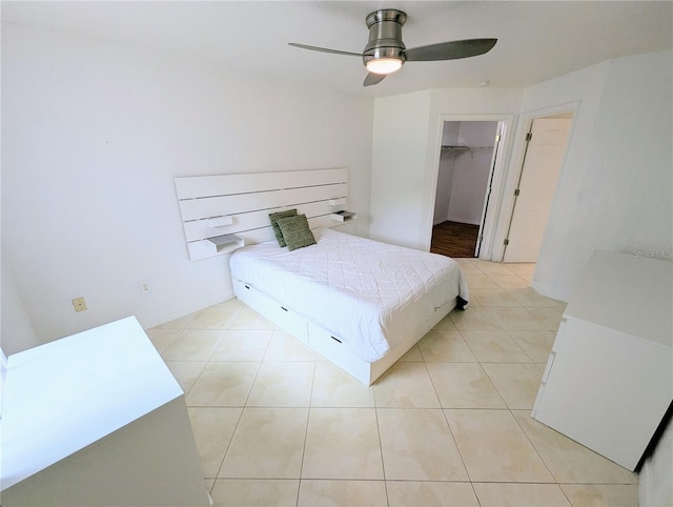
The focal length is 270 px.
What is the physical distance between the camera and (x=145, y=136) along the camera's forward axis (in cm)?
219

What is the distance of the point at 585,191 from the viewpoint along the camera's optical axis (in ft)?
8.70

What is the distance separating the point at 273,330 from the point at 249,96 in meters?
2.29

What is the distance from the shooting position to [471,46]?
4.83ft

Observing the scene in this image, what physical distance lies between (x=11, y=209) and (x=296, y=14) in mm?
2211

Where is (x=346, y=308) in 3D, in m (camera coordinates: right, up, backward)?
(0.07, -0.37, -1.84)

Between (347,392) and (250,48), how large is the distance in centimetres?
263

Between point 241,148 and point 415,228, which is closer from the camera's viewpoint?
point 241,148

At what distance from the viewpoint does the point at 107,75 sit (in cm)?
197

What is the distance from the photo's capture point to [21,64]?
1.69m

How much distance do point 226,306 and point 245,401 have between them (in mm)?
1322

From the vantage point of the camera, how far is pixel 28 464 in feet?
2.32

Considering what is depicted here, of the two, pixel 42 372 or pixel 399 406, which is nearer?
pixel 42 372

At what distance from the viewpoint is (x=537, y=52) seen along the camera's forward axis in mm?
2184

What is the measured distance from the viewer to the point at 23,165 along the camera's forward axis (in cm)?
179

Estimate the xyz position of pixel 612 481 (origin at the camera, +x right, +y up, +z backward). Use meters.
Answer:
(1.36, -1.12, -1.33)

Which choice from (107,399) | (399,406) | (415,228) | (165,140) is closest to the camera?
(107,399)

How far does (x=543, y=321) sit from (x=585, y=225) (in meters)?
1.05

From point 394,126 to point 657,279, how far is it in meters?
3.15

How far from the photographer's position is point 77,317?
216 centimetres

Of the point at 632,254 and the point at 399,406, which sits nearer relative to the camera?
the point at 399,406

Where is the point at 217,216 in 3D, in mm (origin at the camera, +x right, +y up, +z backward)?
(-1174, 367, -2670)

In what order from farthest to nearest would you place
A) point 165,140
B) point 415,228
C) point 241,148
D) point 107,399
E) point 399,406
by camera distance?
point 415,228, point 241,148, point 165,140, point 399,406, point 107,399
